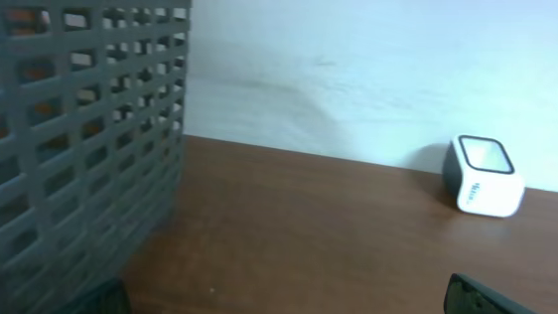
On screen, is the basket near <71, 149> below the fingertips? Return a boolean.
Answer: False.
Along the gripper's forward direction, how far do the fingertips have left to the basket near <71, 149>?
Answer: Roughly 12.0 centimeters.
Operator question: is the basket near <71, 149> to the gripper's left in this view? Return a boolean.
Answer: True
